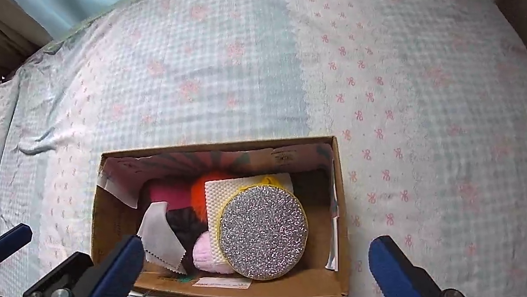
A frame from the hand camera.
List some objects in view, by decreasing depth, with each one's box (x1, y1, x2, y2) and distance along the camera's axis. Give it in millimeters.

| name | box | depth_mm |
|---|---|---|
| red yarn ball | [191, 170, 236, 224] | 326 |
| white textured cloth | [205, 173, 294, 266] | 312 |
| round silver glitter sponge | [219, 185, 308, 280] | 293 |

